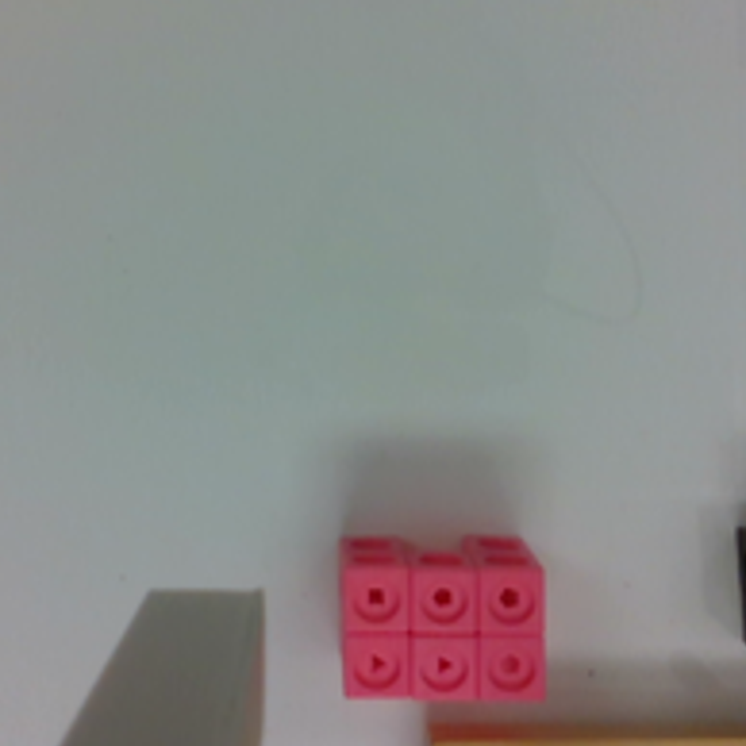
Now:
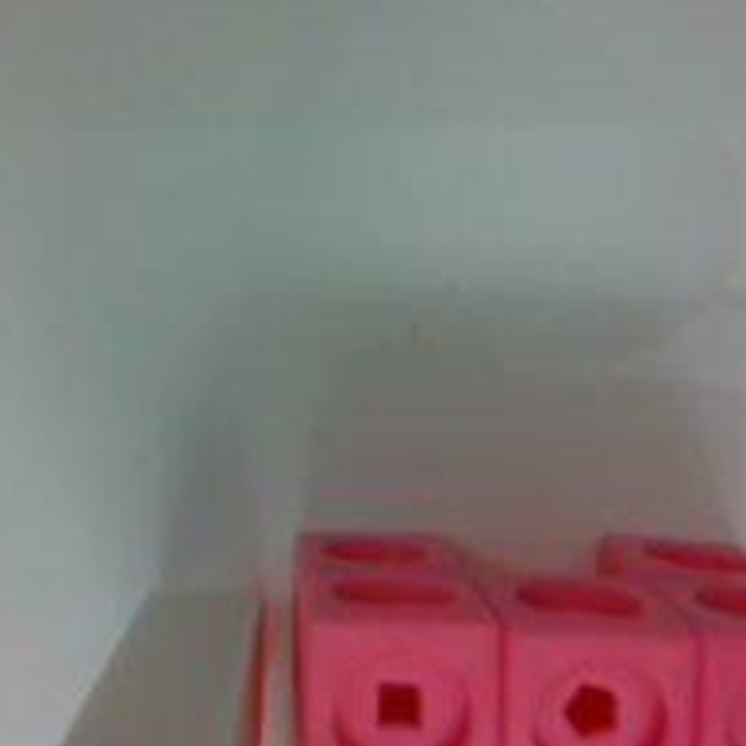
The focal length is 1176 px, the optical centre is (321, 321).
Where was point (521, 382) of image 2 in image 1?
[428, 484]
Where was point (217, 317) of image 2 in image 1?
[305, 461]
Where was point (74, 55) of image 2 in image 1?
[247, 360]
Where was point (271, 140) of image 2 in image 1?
[325, 391]
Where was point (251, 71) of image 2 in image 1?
[316, 364]
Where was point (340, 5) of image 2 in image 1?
[351, 337]
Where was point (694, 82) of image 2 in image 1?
[494, 362]
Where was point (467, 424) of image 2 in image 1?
[406, 502]
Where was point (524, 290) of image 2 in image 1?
[428, 447]
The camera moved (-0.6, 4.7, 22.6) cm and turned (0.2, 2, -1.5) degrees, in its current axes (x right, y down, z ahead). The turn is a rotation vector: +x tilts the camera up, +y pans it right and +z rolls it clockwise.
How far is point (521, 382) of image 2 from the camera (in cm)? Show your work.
Same point in image 1: (428, 484)
Lens distortion: small
With the camera's turn undone = (428, 484) rotated by (-0.2, -2, 1.5) degrees = (382, 490)
Disparity in x = 382 - 521 = -139 px
Pixels from centre = 382 - 321 = 61 px
Depth = (focal length * move right - pixels from centre * move ahead) / disparity = (1176 * (-0.6) - 61 * 22.6) / (-139) = (-705.6 - 1378.6) / (-139) = -2084.2 / (-139) = 15.0 cm
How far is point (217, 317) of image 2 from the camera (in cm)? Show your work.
Same point in image 1: (305, 461)
Lens distortion: small
With the camera's turn undone = (305, 461) rotated by (-0.2, -2, 1.5) degrees = (260, 464)
Disparity in y = 464 - 317 = 147 px
Pixels from centre = 464 - 321 = 143 px
Depth = (focal length * move down - pixels from centre * move ahead) / disparity = (1176 * 4.7 - 143 * 22.6) / 147 = (5527.2 - 3231.8) / 147 = 2295.4 / 147 = 15.6 cm
